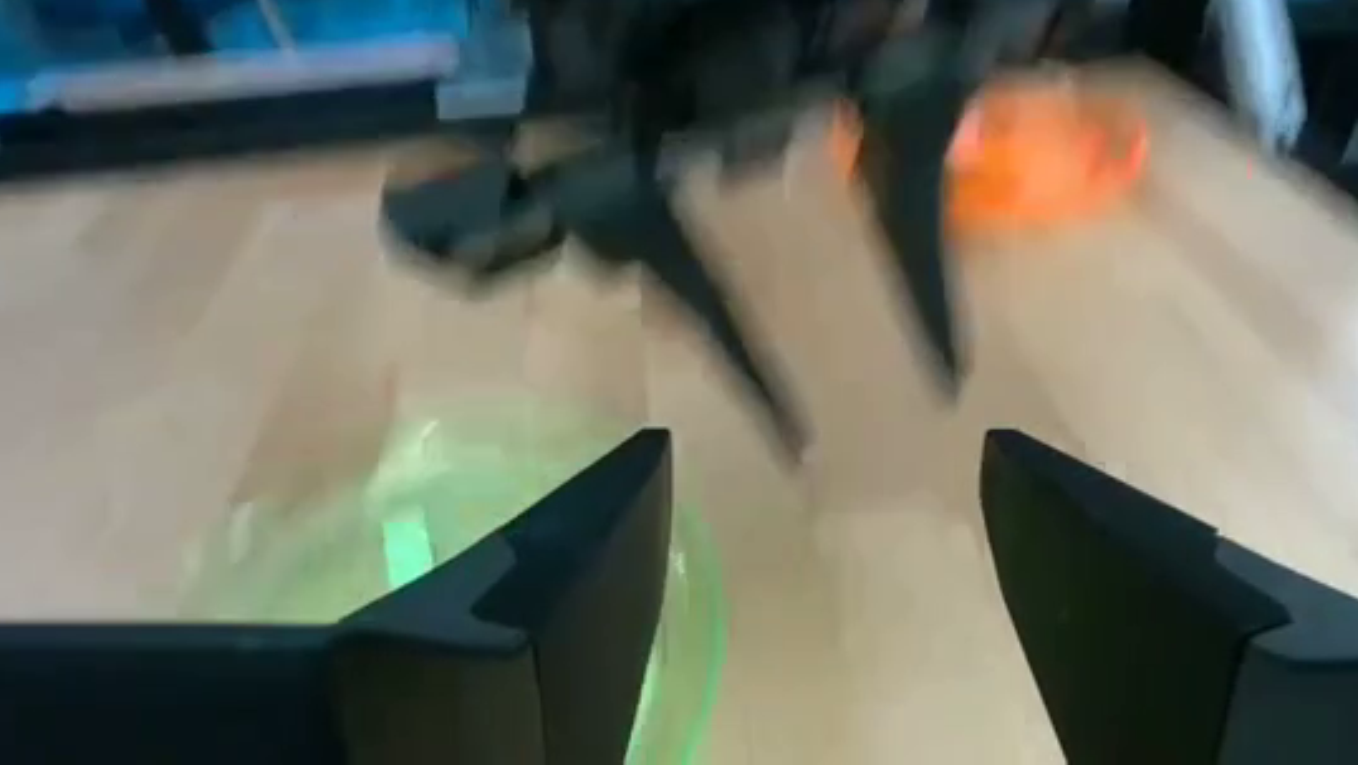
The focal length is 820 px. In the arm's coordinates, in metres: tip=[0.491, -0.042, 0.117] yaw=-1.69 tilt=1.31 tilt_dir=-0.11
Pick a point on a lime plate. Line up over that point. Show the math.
Lime plate: at (389, 544)
Going straight down, the gripper lands: below the image
Error right in the image ≈ -0.126 m
Error up in the image ≈ 0.087 m
Image right, in the arm's axes = (cos(yaw), sin(yaw)) = (cos(-1.69), sin(-1.69)) = (-0.119, -0.993)
Image up, in the arm's axes = (-sin(yaw), cos(yaw)) = (0.993, -0.119)
Move = error right · image right + error up · image up = -0.126 · (-0.119, -0.993) + 0.087 · (0.993, -0.119) = (0.101, 0.115) m
Goal = tip + move = (0.491, -0.042) + (0.101, 0.115) = (0.592, 0.073) m
Length of the move = √(0.101² + 0.115²) = 0.153 m
Lined up before moving (within 0.02 m)? 0.153 ≥ 0.02, so no
